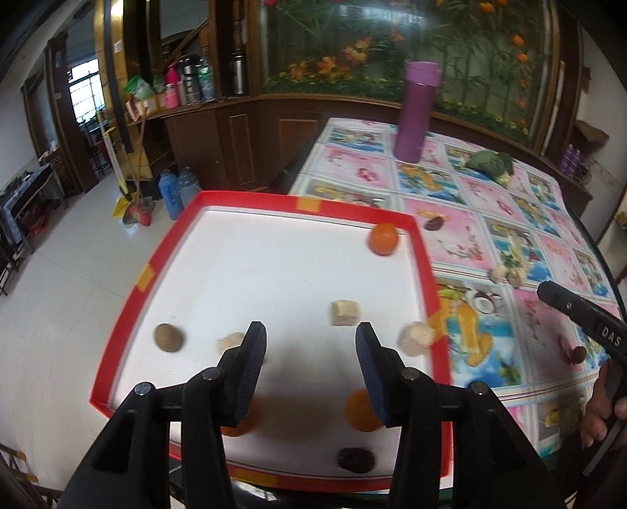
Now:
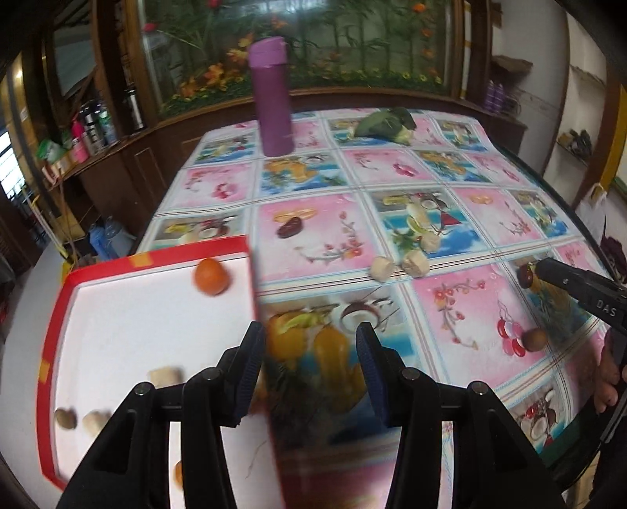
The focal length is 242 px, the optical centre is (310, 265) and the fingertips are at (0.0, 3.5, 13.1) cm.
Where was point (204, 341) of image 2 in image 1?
[374, 290]
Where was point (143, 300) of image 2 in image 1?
[304, 241]
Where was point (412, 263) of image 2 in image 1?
[517, 276]
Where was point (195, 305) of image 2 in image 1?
[363, 259]
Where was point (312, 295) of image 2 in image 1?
[453, 278]
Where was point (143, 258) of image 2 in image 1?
[312, 203]
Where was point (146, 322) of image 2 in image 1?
[309, 260]
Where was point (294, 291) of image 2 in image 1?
[440, 271]
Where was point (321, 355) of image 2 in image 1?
[461, 321]
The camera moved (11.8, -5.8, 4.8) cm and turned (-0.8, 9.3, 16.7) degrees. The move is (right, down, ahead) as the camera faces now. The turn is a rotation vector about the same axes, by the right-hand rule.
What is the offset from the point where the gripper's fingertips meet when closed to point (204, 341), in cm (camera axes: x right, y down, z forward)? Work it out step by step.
In image 1: (374, 290)
Lens distortion: too large to triangulate
Depth ≈ 18.3 cm
Right of the camera ≈ -8.9 cm
Down from the camera ≈ 6.5 cm
From the fingertips = (right, down, depth) - fingertips = (-8.9, 6.5, 18.3) - (0.0, 3.5, 13.1) = (-8.9, 3.0, 5.2) cm
Would the fingertips close on that exact spot? no
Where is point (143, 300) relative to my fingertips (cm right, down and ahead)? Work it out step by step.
In image 1: (304, 241)
Lens distortion: too large to triangulate
Depth ≈ 20.6 cm
Right of the camera ≈ -17.4 cm
Down from the camera ≈ 3.7 cm
From the fingertips = (right, down, depth) - fingertips = (-17.4, 3.7, 20.6) - (0.0, 3.5, 13.1) = (-17.4, 0.2, 7.5) cm
Would the fingertips close on that exact spot? no
